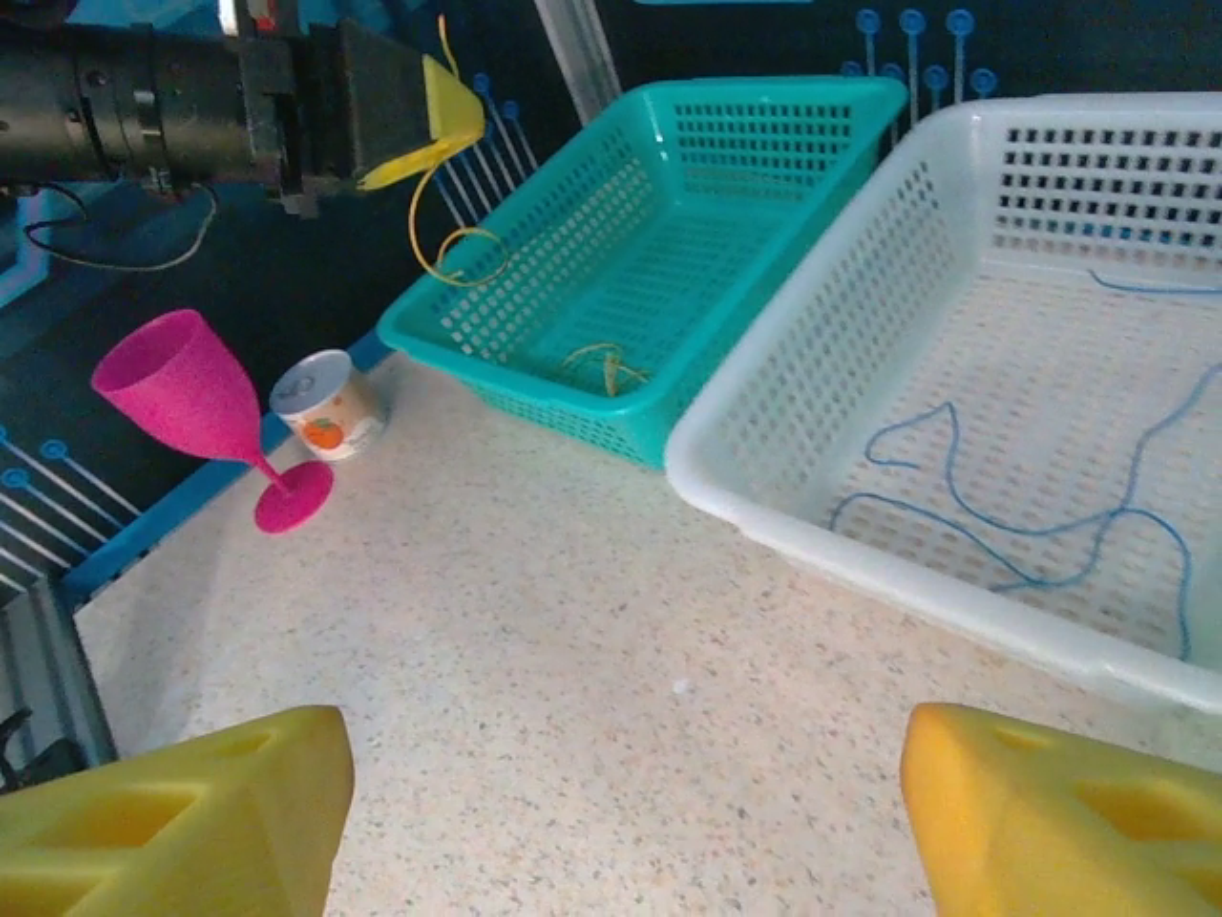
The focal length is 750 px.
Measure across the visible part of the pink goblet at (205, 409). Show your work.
Physical size ~ 18.3 cm
Opposite edges: (130, 334), (311, 515)
Apparent size = sqrt((311 - 130)**2 + (515 - 334)**2) = 256 px
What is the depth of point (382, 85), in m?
0.30
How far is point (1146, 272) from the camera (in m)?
0.46
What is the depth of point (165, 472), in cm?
70.2
